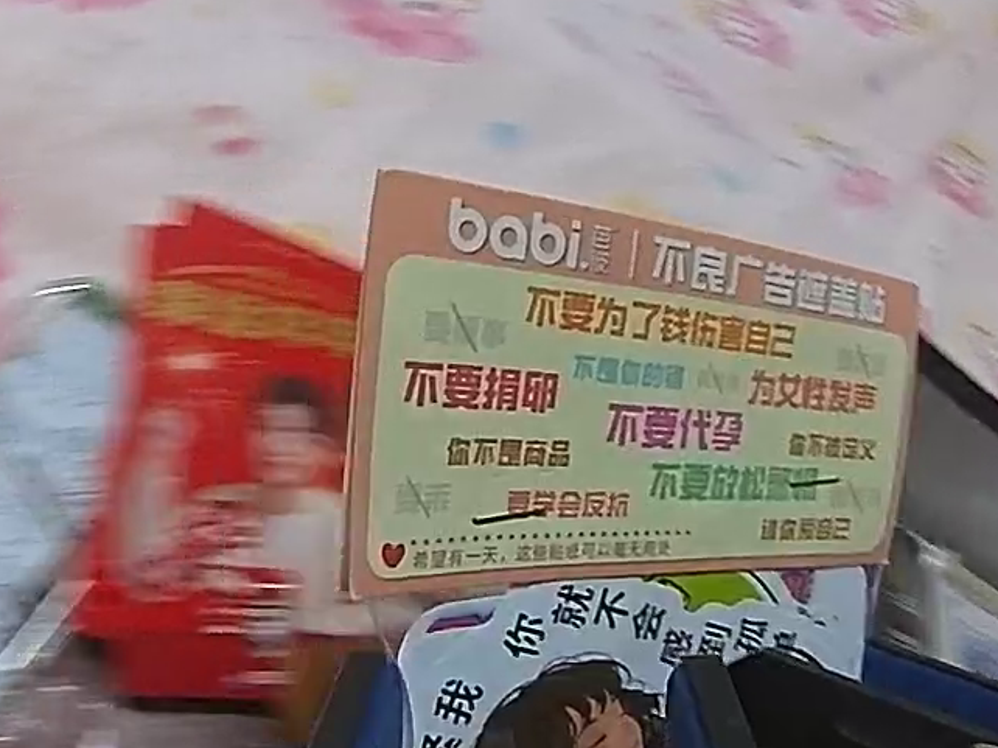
Which half of the photo, left or right, would you crop off to keep the red printed envelope?
=> Right.
After a horizontal mirror of the image, is the orange header card @ (636, 389) found to the left or right of the red printed envelope?
=> Left.
With one ping from a sonar on the camera, would it pick up the echo off the red printed envelope after the one off the orange header card @ (636, 389)?
=> Yes.
